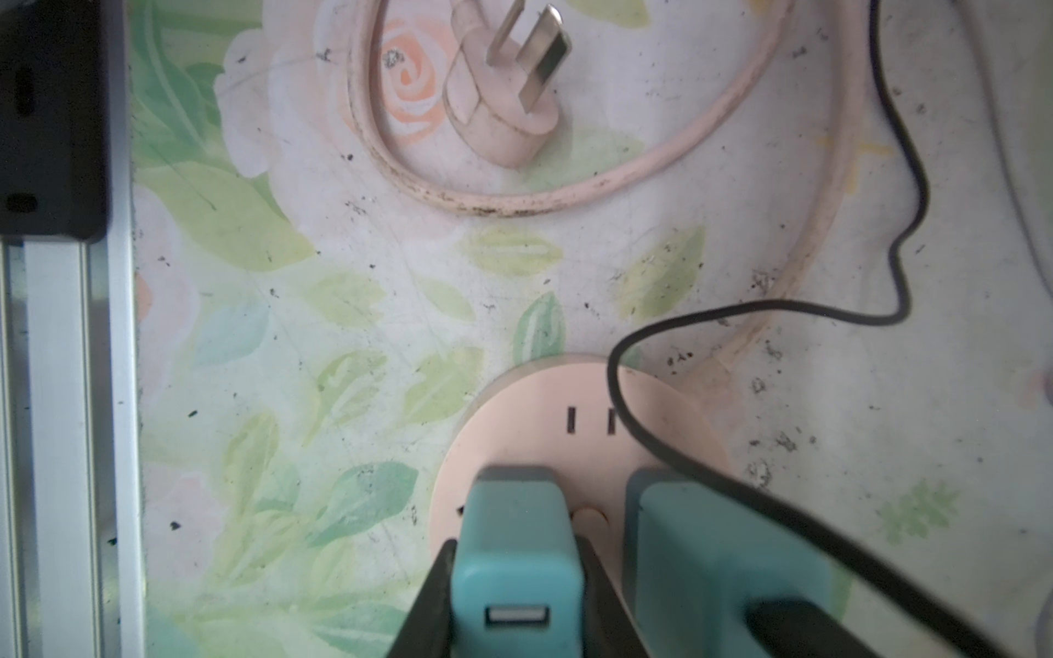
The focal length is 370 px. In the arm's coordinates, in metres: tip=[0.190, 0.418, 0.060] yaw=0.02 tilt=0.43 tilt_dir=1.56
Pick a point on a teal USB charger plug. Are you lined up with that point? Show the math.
Teal USB charger plug: pixel (516, 529)
Where the gripper would land: (512, 559)
Offset right in the image ≈ 0.001 m
Offset up in the image ≈ 0.014 m
Image right, in the arm's axes = (cos(yaw), sin(yaw)) = (cos(0.02), sin(0.02)) = (1.000, 0.020)
Image up, in the arm's axes = (-sin(yaw), cos(yaw)) = (-0.020, 1.000)
Move = offset right * image right + offset up * image up = 0.001 * (1.000, 0.020) + 0.014 * (-0.020, 1.000) = (0.001, 0.014) m
New position = tip + move = (0.190, 0.418) + (0.001, 0.014) = (0.191, 0.432) m
Length of the move = sqrt(0.001^2 + 0.014^2) = 0.014 m
Lined up (within 0.02 m)? 0.014 < 0.02, so yes
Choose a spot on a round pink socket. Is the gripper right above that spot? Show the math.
Round pink socket: pixel (569, 392)
Where the gripper would land: (512, 559)
Offset right in the image ≈ 0.019 m
Offset up in the image ≈ 0.037 m
Image right, in the arm's axes = (cos(yaw), sin(yaw)) = (cos(0.02), sin(0.02)) = (1.000, 0.020)
Image up, in the arm's axes = (-sin(yaw), cos(yaw)) = (-0.020, 1.000)
Move = offset right * image right + offset up * image up = 0.019 * (1.000, 0.020) + 0.037 * (-0.020, 1.000) = (0.018, 0.037) m
New position = tip + move = (0.190, 0.418) + (0.018, 0.037) = (0.208, 0.455) m
Length of the move = sqrt(0.018^2 + 0.037^2) = 0.041 m
Lined up (within 0.02 m)? 0.041 >= 0.02, so no
